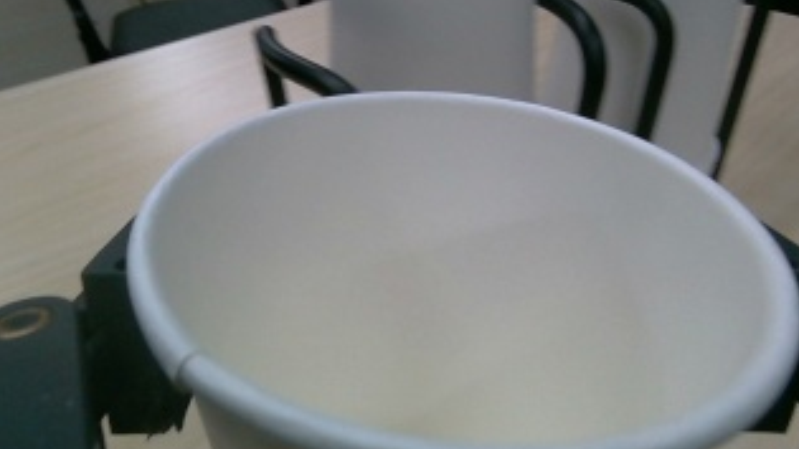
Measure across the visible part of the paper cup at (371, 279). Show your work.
True size: about 7.6 cm
Opposite edges: (130, 279), (792, 279)
Apparent size = 792 - 130 = 662 px
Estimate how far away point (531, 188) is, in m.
0.10
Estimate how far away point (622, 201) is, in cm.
8.8
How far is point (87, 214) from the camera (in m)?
0.30
